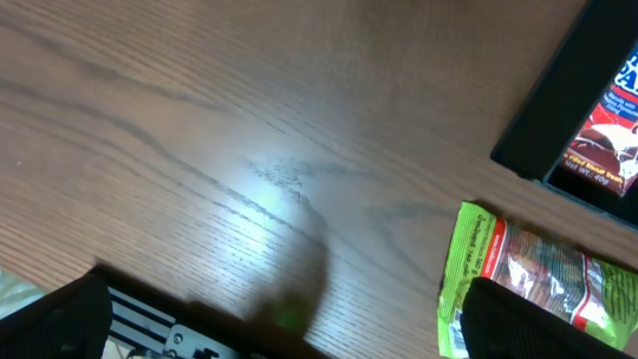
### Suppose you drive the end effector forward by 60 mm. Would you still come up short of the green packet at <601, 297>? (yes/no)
Yes.

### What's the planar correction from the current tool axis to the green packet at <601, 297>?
Right 245 mm, down 149 mm.

